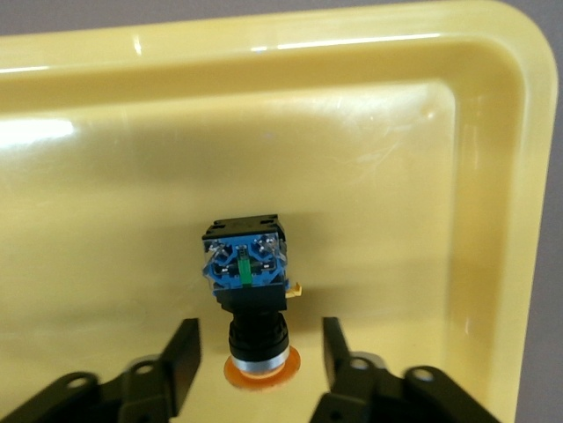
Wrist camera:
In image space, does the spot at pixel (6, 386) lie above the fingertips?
No.
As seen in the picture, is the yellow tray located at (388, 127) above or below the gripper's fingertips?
In the picture, the yellow tray located at (388, 127) is above the gripper's fingertips.
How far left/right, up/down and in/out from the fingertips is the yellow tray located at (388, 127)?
2.3 inches right, 3.9 inches up and 0.2 inches forward from the fingertips.
